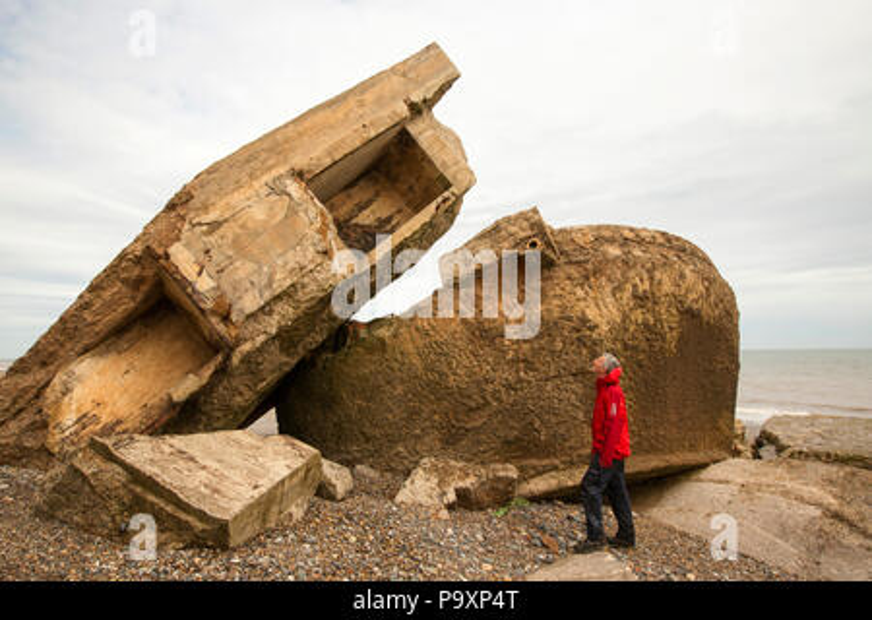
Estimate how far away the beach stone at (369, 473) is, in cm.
507.8
